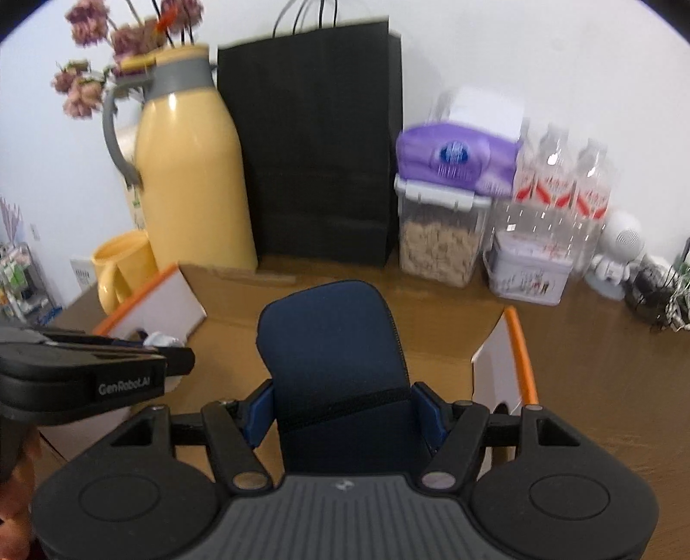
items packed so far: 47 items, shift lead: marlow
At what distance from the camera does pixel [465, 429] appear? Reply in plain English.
It's roughly 7.8 cm from the lens.

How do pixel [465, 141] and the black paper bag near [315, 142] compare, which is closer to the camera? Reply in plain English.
It looks like pixel [465, 141] is nearer.

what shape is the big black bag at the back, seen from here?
roughly an upright rectangle

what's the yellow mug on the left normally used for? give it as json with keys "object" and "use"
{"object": "yellow mug", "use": "drinking hot or cold drinks"}

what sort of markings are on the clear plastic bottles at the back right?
red and white label markings

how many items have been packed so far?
47 items have been packed so far.

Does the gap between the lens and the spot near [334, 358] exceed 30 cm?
no

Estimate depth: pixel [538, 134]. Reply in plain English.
Pixel [538, 134] sits about 34.4 cm away.

